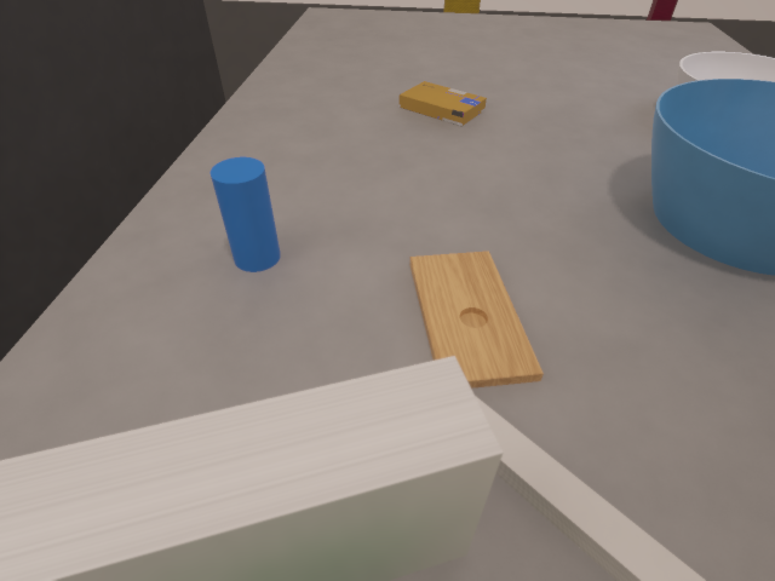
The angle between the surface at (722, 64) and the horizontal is 71 degrees.
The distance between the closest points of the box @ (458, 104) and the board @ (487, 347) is 0.238 meters.
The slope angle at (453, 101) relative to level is 0 degrees.
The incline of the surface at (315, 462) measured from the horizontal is 0 degrees.
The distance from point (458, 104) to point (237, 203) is 0.338 meters.
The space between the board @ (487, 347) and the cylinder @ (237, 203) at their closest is 0.102 meters.
